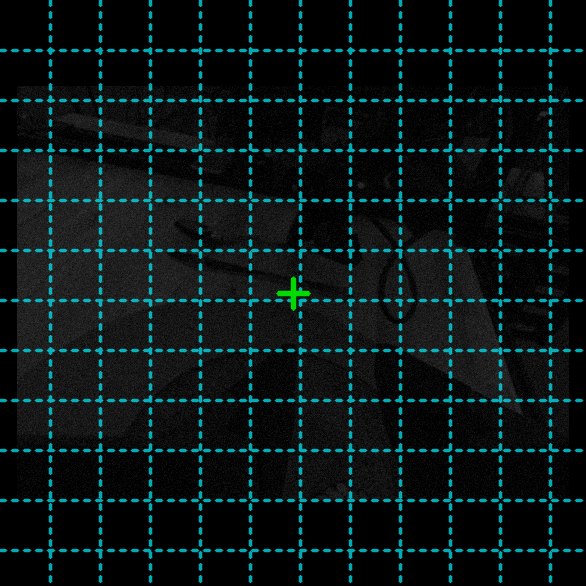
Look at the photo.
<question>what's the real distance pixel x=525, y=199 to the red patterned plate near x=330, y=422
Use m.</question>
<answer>2.195 m</answer>
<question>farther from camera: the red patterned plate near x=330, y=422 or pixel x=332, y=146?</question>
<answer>Pixel x=332, y=146</answer>
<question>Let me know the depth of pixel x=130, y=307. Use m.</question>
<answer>0.380 m</answer>
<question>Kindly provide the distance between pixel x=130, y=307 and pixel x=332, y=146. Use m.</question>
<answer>0.274 m</answer>
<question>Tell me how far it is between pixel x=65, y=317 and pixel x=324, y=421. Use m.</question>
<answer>0.264 m</answer>
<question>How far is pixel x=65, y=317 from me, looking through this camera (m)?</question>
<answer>0.360 m</answer>
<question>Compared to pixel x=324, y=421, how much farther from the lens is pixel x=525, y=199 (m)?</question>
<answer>1.697 m</answer>
